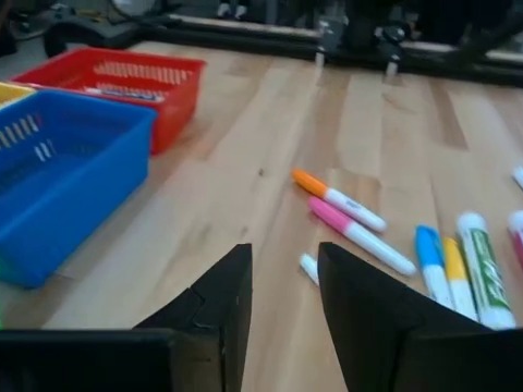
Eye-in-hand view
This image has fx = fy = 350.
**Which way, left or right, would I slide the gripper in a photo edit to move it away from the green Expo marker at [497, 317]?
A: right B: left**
B

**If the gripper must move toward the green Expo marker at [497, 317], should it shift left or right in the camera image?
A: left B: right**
B

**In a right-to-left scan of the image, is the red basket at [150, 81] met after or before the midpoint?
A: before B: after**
B

